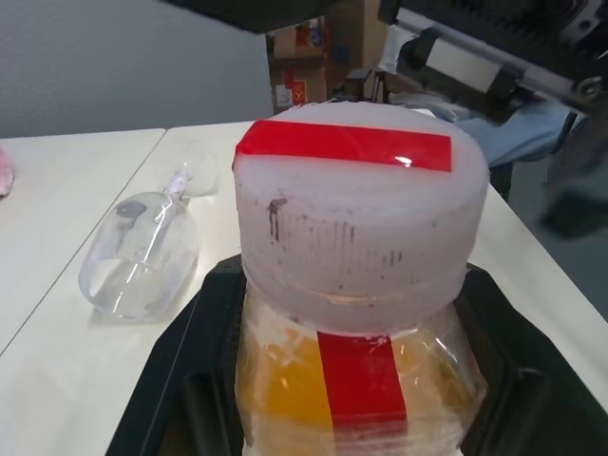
Tell me the distance from the viewpoint to the surface at 263,406. Measure in metres. Round it. Answer in JSON. Answer: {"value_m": 0.06}
How far back from the lens is the surface at 85,356? Measure in metres. Round it. Answer in JSON. Answer: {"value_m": 0.24}
Is the surface at 457,135 less than 0.05 m out from the lens? Answer in JSON. Answer: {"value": false}
Please report the distance between the lens and the surface at 245,349. Measure in metres. Round it. Answer in JSON. Answer: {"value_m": 0.07}
